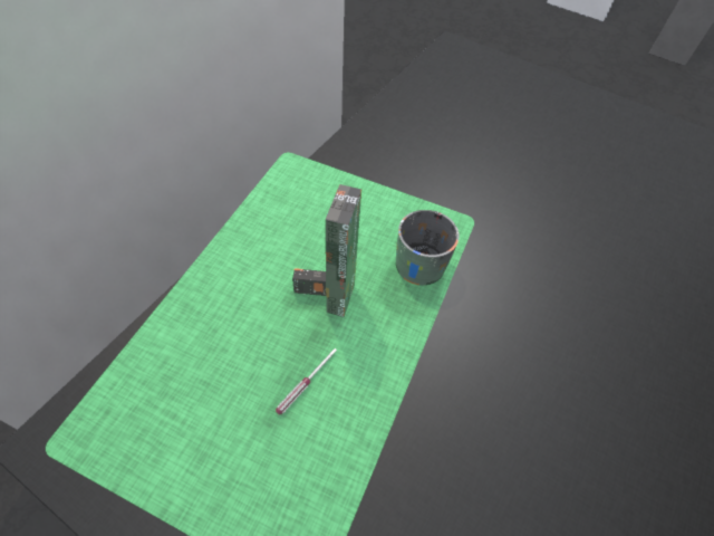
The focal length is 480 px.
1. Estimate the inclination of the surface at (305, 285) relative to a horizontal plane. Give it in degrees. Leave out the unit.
89
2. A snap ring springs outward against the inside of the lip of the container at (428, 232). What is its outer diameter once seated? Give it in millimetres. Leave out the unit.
88
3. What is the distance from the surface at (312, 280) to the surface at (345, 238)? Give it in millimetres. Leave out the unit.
166
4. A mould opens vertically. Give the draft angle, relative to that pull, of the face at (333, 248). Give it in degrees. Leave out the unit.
0
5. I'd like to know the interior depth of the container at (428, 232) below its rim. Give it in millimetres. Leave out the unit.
84
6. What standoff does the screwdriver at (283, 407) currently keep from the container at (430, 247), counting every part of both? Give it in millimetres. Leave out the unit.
171
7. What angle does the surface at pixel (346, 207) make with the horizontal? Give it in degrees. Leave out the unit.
1
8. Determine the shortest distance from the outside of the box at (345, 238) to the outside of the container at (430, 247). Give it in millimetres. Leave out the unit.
74
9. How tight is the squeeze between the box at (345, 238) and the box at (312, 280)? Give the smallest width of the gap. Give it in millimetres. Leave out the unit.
8
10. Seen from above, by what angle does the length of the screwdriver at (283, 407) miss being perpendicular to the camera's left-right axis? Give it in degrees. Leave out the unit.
35
